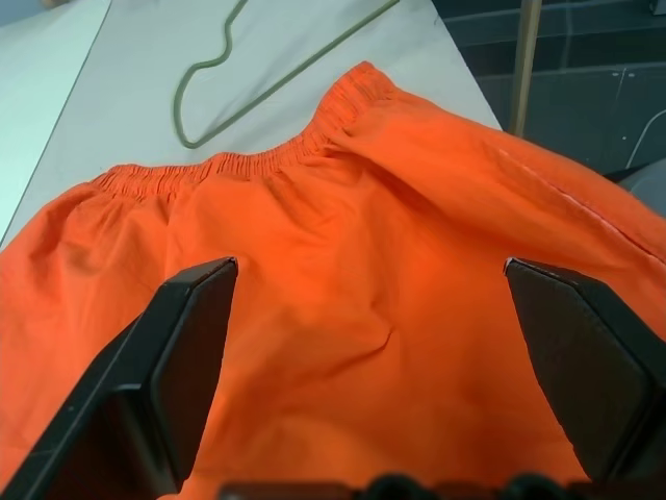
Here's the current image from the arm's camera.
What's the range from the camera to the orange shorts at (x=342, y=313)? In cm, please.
~16.4cm.

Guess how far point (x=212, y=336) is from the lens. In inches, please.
~3.3in.

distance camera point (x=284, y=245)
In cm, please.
~18.2cm.

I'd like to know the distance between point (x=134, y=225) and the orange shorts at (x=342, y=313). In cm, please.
~14.0cm.

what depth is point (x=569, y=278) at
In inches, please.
~3.2in.

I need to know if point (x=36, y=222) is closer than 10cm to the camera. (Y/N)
N.

